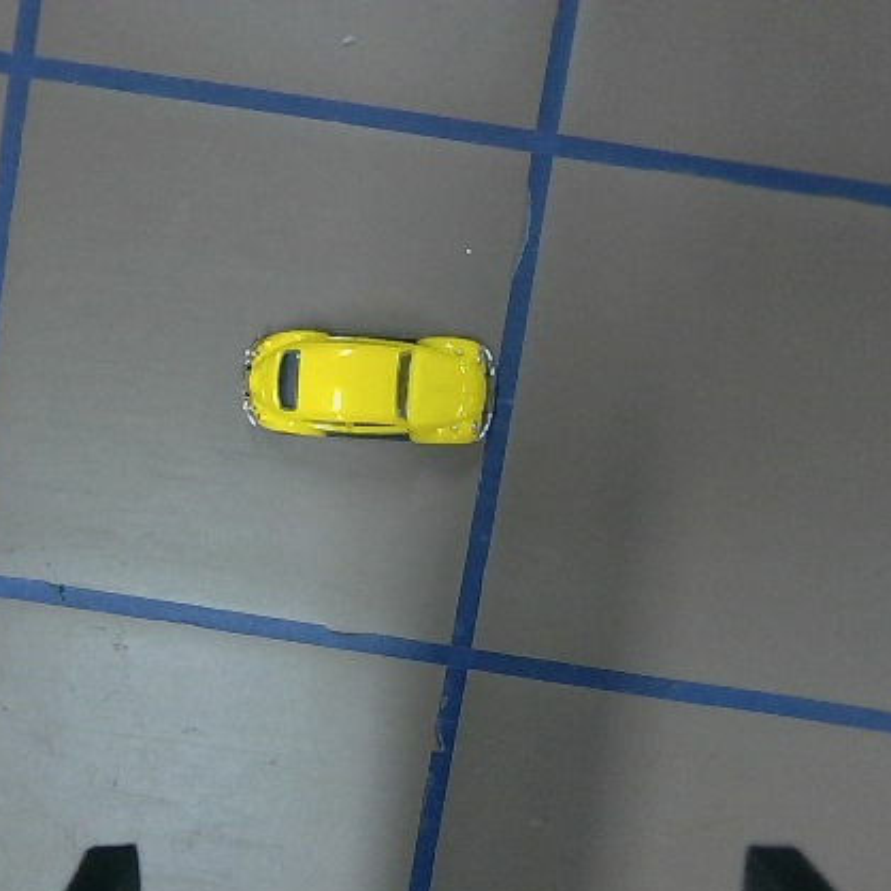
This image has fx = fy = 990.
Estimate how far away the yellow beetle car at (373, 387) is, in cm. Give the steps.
True size ≈ 11.0 cm
Opposite edges: (245, 381), (492, 393)
Size in pixels = √((492 - 245)² + (393 - 381)²) = 247 px
Depth = focal length · true size / size in pixels = 990 · 11.0 / 247 = 44.1 cm
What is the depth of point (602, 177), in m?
0.45
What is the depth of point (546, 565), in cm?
46.4
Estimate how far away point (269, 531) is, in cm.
46.6
